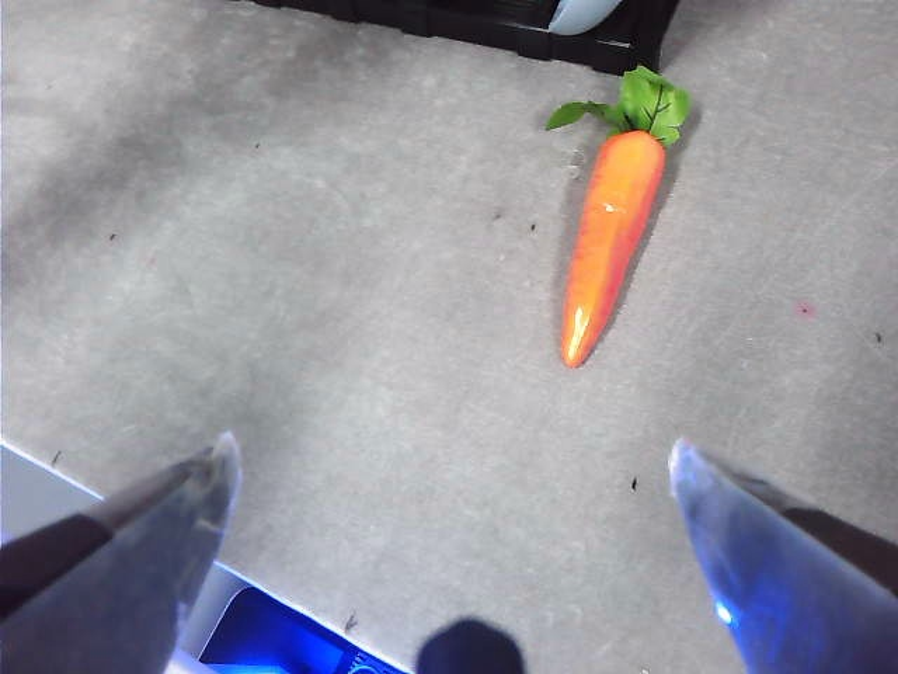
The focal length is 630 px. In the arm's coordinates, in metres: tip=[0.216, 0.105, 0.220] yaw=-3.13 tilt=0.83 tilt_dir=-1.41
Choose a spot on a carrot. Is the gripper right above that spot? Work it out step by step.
Carrot: at (608, 239)
Going straight down, the gripper lands at: (519, 564)
Offset right in the picture ≈ 0.056 m
Offset up in the picture ≈ 0.166 m
Picture right, in the arm's axes = (cos(yaw), sin(yaw)) = (cos(-3.13), sin(-3.13)) = (-1.000, -0.012)
Picture up, in the arm's axes = (-sin(yaw), cos(yaw)) = (0.012, -1.000)
Move = offset right × picture right + offset up × picture up = 0.056 × (-1.000, -0.012) + 0.166 × (0.012, -1.000) = (-0.054, -0.167) m
New position = tip + move = (0.216, 0.105) + (-0.054, -0.167) = (0.162, -0.062) m
Length of the move = √((-0.054)² + (-0.167)²) = 0.176 m
Lined up (within 0.02 m)? 0.176 ≥ 0.02, so no
